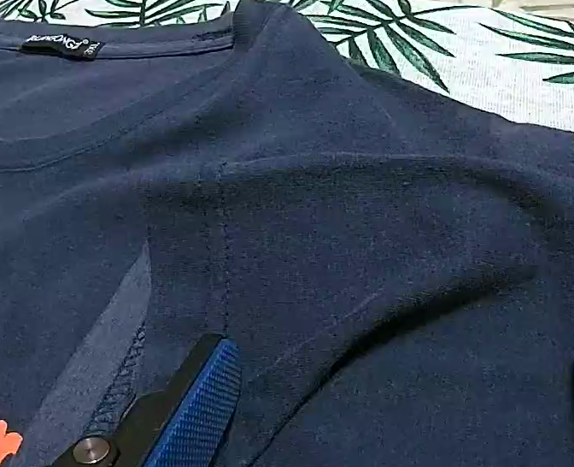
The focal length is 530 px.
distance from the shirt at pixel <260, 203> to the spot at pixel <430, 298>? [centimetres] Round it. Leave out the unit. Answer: 5
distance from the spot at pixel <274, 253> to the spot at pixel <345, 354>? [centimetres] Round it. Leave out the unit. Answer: 3
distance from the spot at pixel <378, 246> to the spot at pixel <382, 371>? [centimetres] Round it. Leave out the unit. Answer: 3
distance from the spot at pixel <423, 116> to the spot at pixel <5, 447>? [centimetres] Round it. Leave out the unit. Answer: 15
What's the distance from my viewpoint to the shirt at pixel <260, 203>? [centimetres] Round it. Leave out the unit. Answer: 13
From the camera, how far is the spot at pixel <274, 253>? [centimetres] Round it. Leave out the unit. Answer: 13
